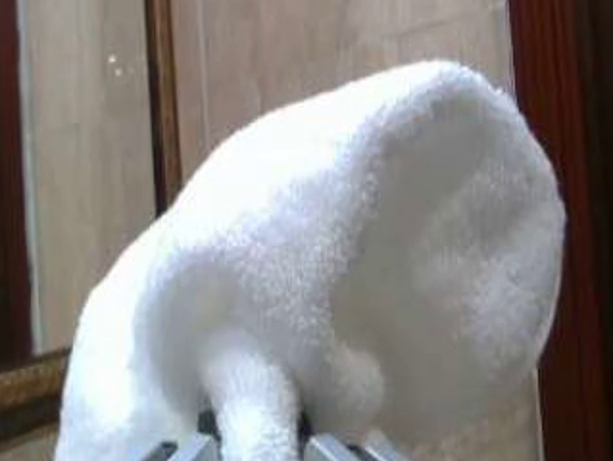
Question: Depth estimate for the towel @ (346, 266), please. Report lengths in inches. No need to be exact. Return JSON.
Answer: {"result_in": 8}

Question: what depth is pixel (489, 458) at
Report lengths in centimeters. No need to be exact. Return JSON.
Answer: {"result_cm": 69}

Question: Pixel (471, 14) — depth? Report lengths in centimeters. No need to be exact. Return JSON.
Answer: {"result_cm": 72}

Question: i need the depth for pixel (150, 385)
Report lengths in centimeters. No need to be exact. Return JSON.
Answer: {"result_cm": 21}

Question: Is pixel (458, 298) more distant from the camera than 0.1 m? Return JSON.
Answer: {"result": true}

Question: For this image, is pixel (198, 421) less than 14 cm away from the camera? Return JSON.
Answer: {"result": false}

